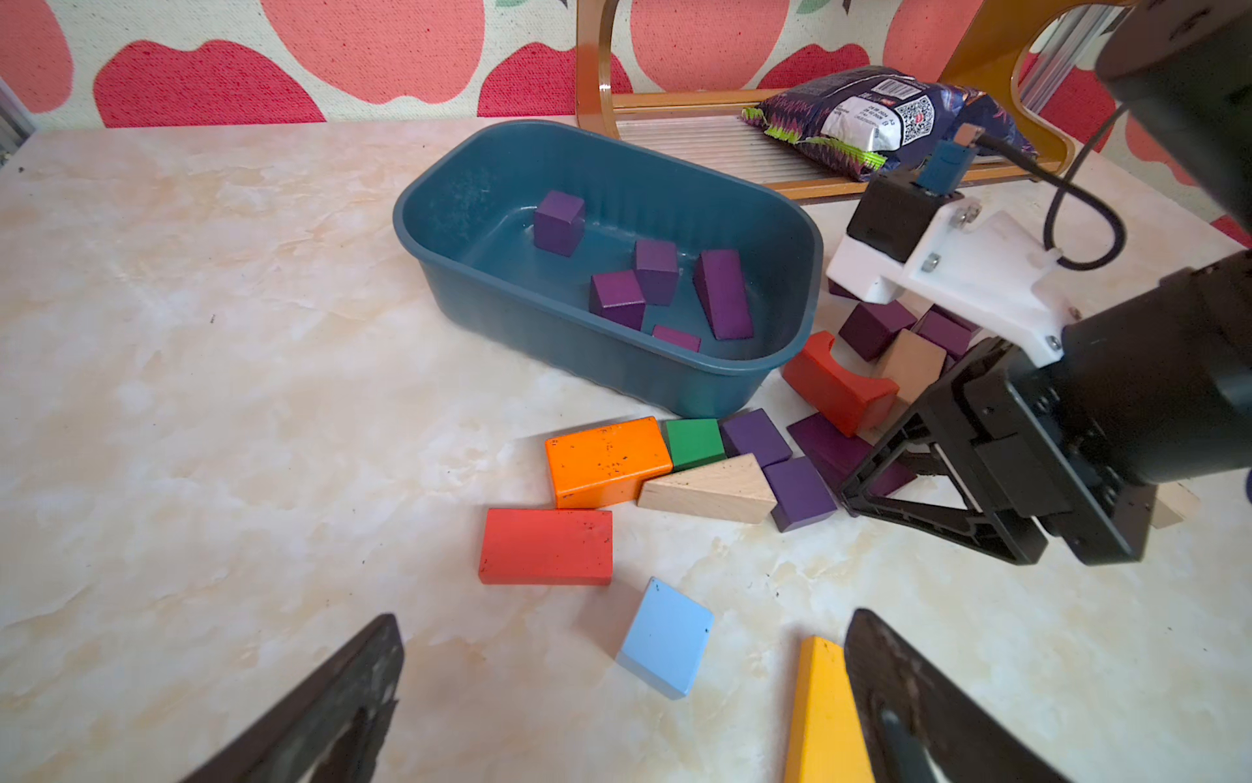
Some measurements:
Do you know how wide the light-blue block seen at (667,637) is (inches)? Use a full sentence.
For the light-blue block seen at (667,637), the width is 1.1 inches.
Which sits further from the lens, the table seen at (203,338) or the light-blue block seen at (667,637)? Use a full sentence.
In terms of distance to the camera, between the light-blue block seen at (667,637) and the table seen at (203,338) the larger belongs to the table.
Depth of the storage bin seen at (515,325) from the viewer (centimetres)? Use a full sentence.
In this image, the depth of the storage bin seen at (515,325) is roughly 25.1 centimetres.
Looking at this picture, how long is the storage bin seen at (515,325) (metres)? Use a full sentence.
Taking its longest dimension, the storage bin seen at (515,325) measures about 0.240 metres.
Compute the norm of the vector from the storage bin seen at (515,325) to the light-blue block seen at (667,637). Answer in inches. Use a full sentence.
The Euclidean distance from the storage bin seen at (515,325) to the light-blue block seen at (667,637) measures 6.6 inches.
